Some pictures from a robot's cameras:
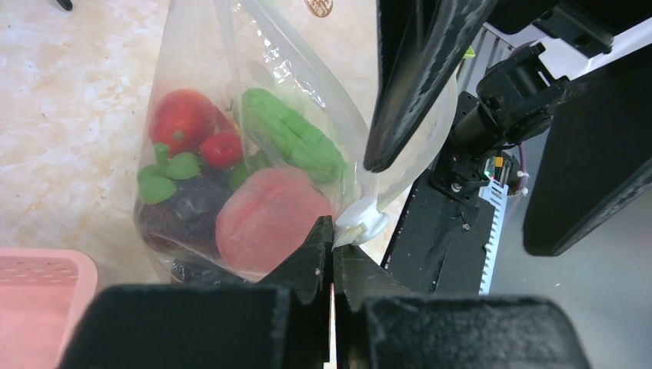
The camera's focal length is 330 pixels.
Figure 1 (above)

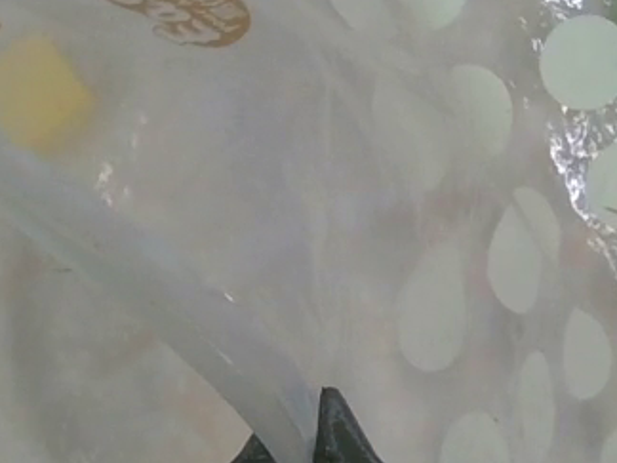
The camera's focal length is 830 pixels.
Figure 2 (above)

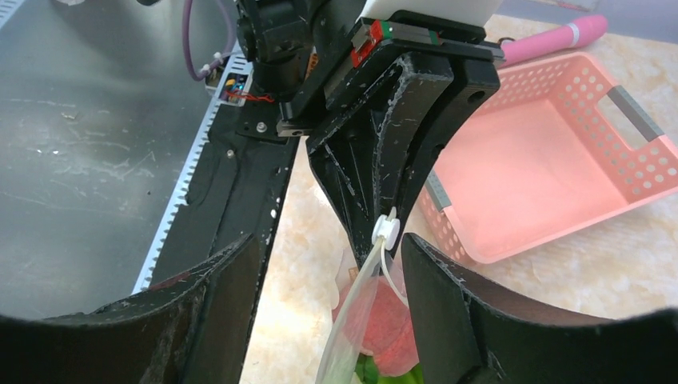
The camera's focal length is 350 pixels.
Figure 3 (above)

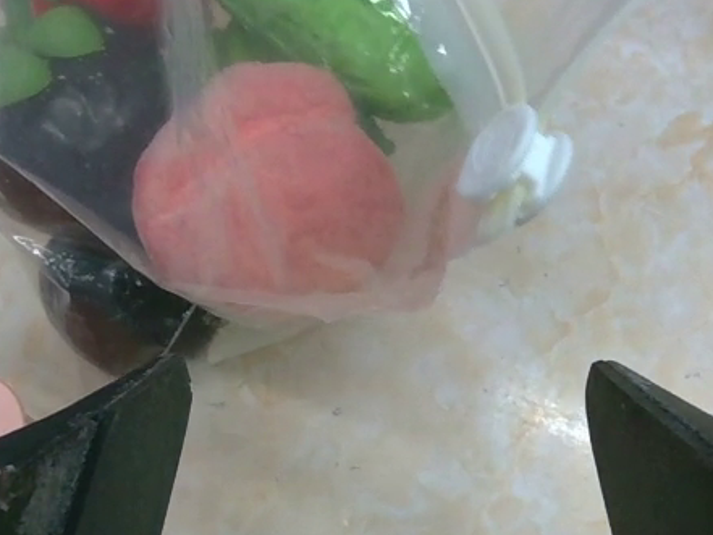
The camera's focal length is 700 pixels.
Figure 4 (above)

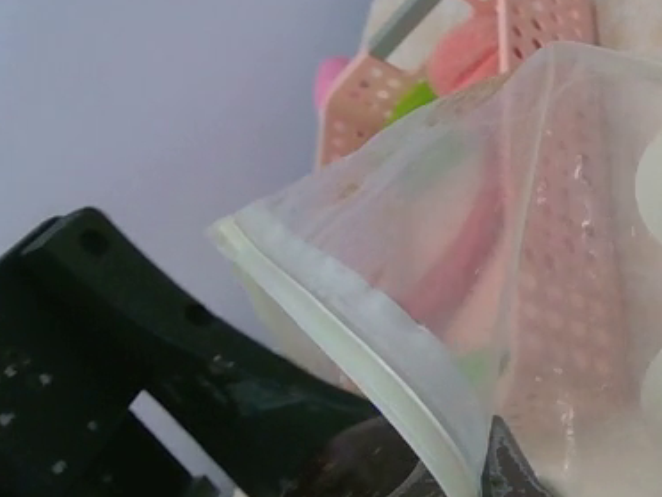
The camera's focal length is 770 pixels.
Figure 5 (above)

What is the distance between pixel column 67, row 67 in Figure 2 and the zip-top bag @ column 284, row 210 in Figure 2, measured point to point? 8 centimetres
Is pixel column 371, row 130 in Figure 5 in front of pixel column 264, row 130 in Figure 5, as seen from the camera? yes
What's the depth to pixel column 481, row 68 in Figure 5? 46 centimetres
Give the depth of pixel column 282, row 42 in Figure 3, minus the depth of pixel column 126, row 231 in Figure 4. 19 centimetres
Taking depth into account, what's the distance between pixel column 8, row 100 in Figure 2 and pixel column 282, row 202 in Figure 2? 9 centimetres
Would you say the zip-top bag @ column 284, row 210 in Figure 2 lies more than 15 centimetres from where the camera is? yes
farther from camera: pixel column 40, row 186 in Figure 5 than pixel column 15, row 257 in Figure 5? yes
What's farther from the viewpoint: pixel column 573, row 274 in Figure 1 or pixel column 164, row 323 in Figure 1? pixel column 573, row 274 in Figure 1
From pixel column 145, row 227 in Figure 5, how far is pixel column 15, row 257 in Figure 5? 57 centimetres
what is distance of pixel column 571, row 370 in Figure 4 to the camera 27 centimetres
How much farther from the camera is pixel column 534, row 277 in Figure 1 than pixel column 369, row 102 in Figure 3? 27 centimetres
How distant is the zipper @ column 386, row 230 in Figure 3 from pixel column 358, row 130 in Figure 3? 5 centimetres
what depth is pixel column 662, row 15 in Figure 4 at 36 centimetres
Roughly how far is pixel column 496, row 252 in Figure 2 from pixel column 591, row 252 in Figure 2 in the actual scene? 4 centimetres
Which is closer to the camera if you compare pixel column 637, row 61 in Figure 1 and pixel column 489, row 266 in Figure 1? pixel column 637, row 61 in Figure 1
